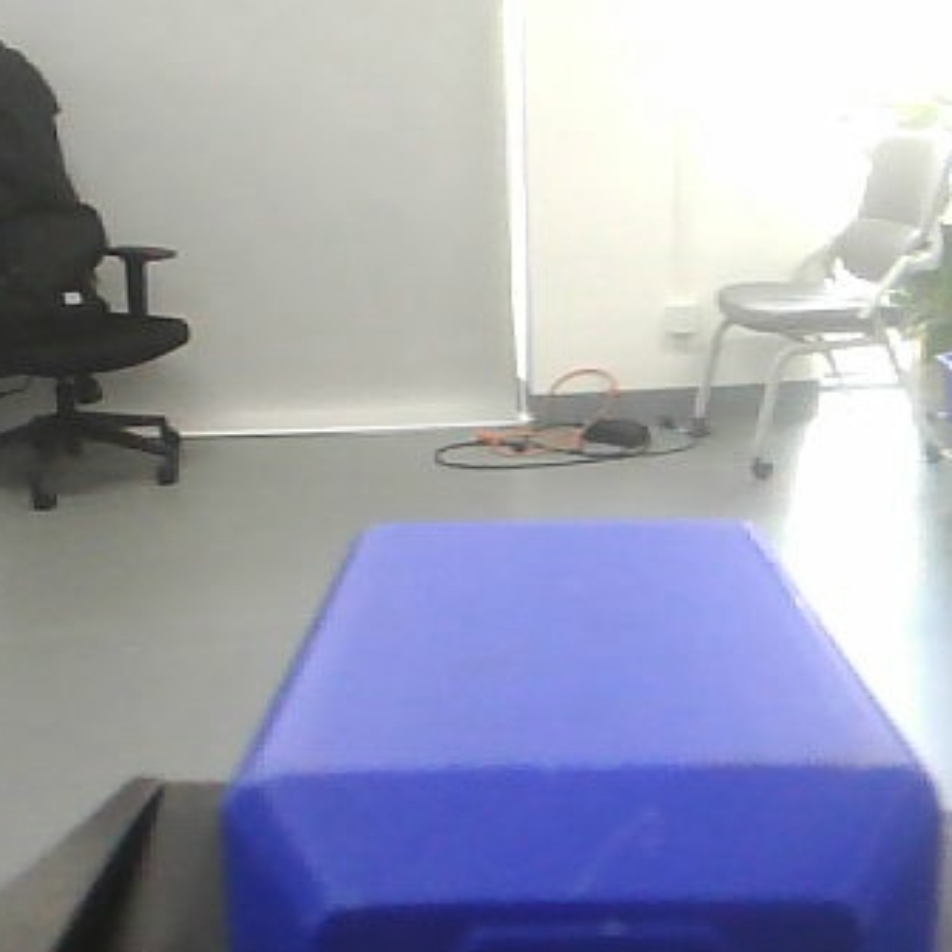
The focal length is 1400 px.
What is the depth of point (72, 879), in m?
0.092
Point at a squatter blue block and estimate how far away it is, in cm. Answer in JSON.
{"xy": [583, 836], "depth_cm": 7.6}
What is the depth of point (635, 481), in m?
3.797
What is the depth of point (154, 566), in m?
3.357
